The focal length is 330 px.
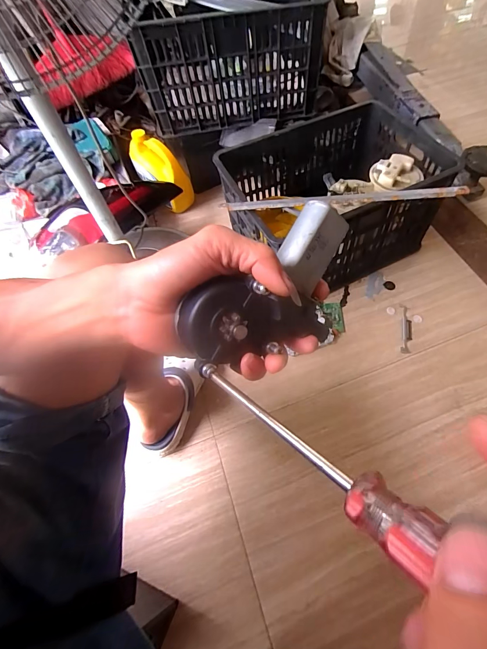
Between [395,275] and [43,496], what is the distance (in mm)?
857

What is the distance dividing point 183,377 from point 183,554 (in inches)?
12.73

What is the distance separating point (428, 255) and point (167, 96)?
0.83m

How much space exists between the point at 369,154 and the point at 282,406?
79.0 cm

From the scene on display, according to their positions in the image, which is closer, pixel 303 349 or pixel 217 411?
pixel 303 349

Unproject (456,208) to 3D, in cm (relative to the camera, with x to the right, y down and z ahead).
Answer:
(66.6, -36.5, 94.6)

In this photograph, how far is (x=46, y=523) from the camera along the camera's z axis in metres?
0.39

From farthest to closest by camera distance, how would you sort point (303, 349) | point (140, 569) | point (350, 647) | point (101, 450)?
point (140, 569) → point (350, 647) → point (101, 450) → point (303, 349)

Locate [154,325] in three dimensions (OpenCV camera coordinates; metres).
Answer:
(-0.058, 0.000, 0.223)

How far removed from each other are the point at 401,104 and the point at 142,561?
147.7cm

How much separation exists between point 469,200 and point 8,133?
1.41m

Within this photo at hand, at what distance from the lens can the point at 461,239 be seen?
35.48 inches

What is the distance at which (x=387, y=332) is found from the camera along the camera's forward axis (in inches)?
30.99

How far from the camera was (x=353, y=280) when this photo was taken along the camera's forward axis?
0.88m

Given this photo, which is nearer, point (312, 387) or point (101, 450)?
point (101, 450)

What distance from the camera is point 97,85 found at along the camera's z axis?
3.482 feet

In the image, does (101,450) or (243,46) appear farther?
(243,46)

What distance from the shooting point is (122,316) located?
226 millimetres

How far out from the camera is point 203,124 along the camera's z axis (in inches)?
35.79

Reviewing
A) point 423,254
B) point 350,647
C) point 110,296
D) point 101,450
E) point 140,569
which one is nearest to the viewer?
point 110,296

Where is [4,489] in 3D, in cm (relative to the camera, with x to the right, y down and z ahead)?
(-23.2, 15.9, 35.8)

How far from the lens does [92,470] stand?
413 mm

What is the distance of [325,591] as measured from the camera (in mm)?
604
